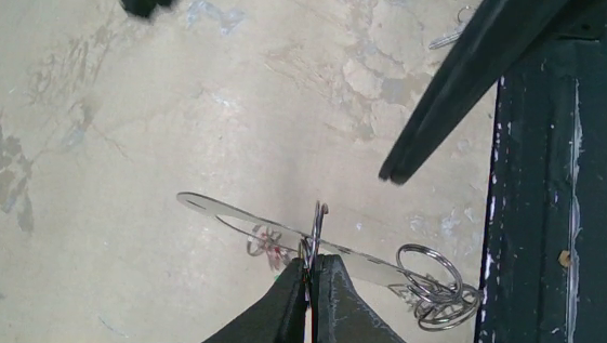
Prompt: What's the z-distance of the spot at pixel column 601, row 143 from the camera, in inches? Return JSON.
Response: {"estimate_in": 13.7}

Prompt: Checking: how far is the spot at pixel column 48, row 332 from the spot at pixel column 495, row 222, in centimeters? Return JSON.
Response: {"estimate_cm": 35.5}

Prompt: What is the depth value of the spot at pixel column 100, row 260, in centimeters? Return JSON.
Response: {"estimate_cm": 38.2}

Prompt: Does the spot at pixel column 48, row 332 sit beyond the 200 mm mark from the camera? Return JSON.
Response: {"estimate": true}

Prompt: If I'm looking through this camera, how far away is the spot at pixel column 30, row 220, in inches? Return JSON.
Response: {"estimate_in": 15.8}

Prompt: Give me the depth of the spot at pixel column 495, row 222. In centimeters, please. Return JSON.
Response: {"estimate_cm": 34.6}

